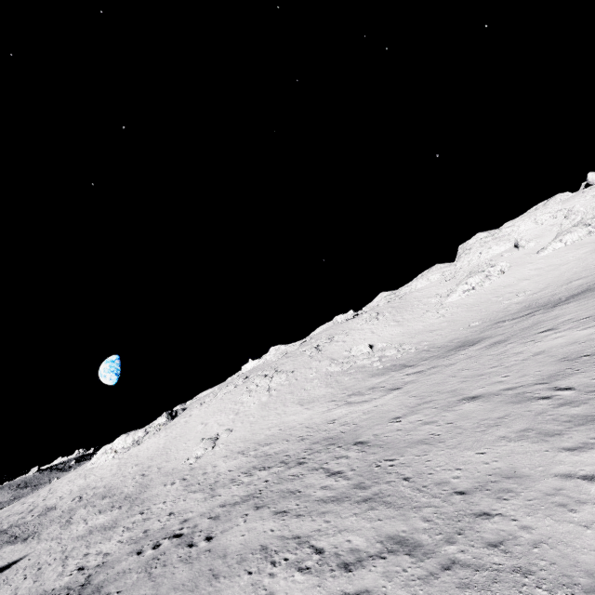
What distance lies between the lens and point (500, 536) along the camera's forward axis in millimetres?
7832

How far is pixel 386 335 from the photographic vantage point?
43.2 metres

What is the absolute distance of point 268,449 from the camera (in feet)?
77.8

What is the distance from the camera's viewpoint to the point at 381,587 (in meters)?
7.71

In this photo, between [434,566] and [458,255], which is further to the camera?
[458,255]

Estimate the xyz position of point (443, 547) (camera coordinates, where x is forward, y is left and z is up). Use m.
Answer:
(8.18, -4.03, -6.86)

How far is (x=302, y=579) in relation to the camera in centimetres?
891

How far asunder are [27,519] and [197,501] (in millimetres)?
26965

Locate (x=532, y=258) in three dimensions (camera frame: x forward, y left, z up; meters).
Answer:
(46.75, -36.89, 6.06)

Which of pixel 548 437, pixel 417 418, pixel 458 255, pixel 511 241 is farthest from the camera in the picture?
pixel 458 255

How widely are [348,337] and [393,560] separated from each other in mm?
39824

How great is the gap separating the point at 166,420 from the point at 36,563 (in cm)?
2718

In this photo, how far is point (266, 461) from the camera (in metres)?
21.0

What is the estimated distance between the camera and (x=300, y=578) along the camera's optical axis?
898 cm

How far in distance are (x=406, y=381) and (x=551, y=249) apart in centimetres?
3906

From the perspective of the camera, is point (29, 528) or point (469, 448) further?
point (29, 528)

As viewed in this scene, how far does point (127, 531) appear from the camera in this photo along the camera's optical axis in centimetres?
1961

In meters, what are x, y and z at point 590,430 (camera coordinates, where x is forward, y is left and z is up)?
(10.28, -10.14, -4.61)

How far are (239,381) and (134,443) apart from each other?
1743 centimetres

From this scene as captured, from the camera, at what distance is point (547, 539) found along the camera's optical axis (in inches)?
287

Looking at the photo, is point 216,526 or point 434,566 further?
point 216,526

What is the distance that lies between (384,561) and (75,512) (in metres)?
33.0

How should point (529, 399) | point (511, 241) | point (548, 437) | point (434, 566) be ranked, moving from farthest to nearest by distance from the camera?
point (511, 241) > point (529, 399) > point (548, 437) > point (434, 566)
